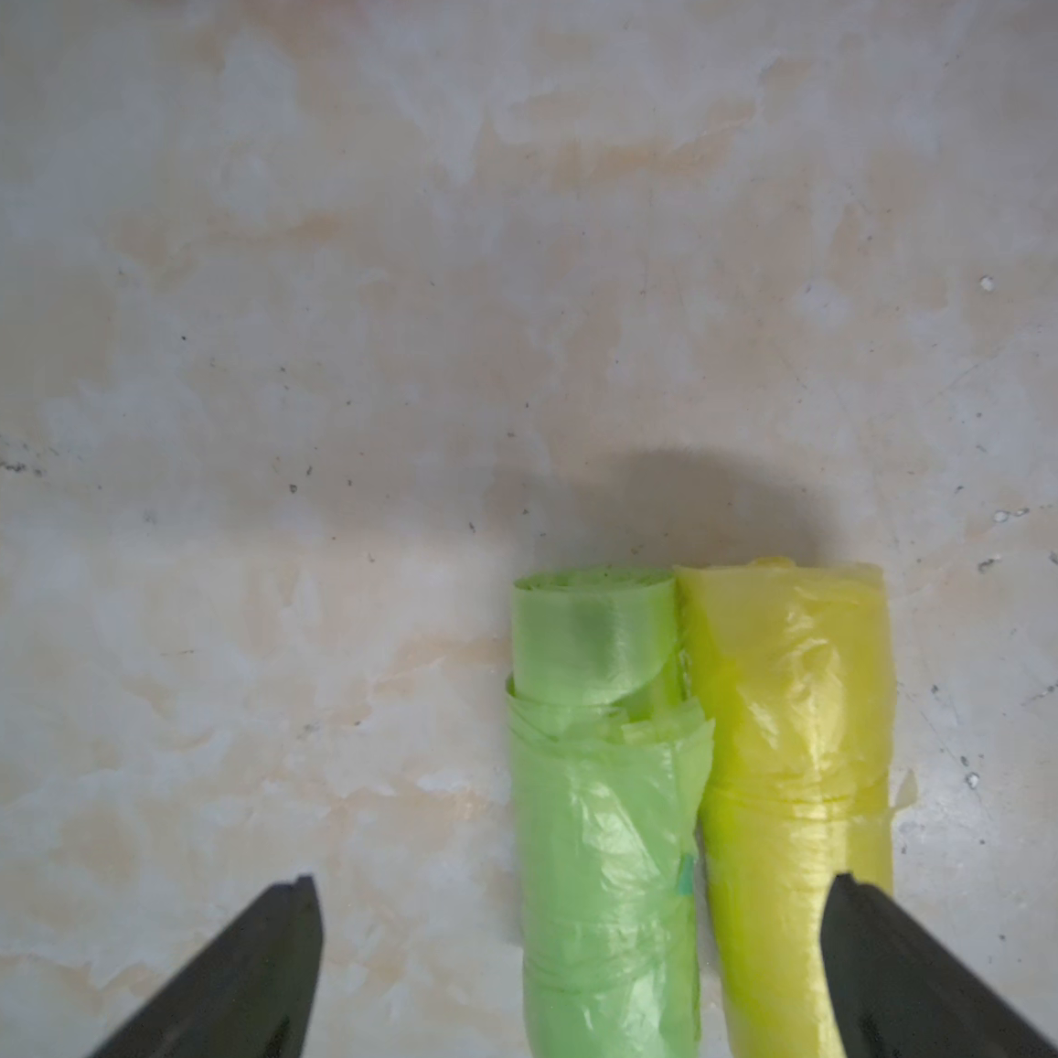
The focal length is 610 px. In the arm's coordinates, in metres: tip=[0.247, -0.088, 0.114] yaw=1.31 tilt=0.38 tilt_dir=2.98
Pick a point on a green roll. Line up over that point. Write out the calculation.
Green roll: pixel (614, 741)
Where the gripper would land: (562, 747)
Offset right in the image: about 0.013 m
Offset up in the image: about 0.002 m
Image right, in the arm's axes = (cos(yaw), sin(yaw)) = (cos(1.31), sin(1.31)) = (0.258, 0.966)
Image up, in the arm's axes = (-sin(yaw), cos(yaw)) = (-0.966, 0.258)
Move = offset right * image right + offset up * image up = 0.013 * (0.258, 0.966) + 0.002 * (-0.966, 0.258) = (0.001, 0.013) m
New position = tip + move = (0.247, -0.088) + (0.001, 0.013) = (0.248, -0.075) m
Length of the move = sqrt(0.001^2 + 0.013^2) = 0.013 m
Lined up before moving (within 0.02 m)? 0.013 < 0.02, so yes
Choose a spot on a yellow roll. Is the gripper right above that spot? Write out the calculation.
Yellow roll: pixel (784, 630)
Where the gripper would land: (562, 747)
Offset right in the image: about 0.054 m
Offset up in the image: about 0.028 m
Image right, in the arm's axes = (cos(yaw), sin(yaw)) = (cos(1.31), sin(1.31)) = (0.258, 0.966)
Image up, in the arm's axes = (-sin(yaw), cos(yaw)) = (-0.966, 0.258)
Move = offset right * image right + offset up * image up = 0.054 * (0.258, 0.966) + 0.028 * (-0.966, 0.258) = (-0.013, 0.059) m
New position = tip + move = (0.247, -0.088) + (-0.013, 0.059) = (0.234, -0.029) m
Length of the move = sqrt((-0.013)^2 + 0.059^2) = 0.060 m
Lined up (within 0.02 m)? 0.060 >= 0.02, so no
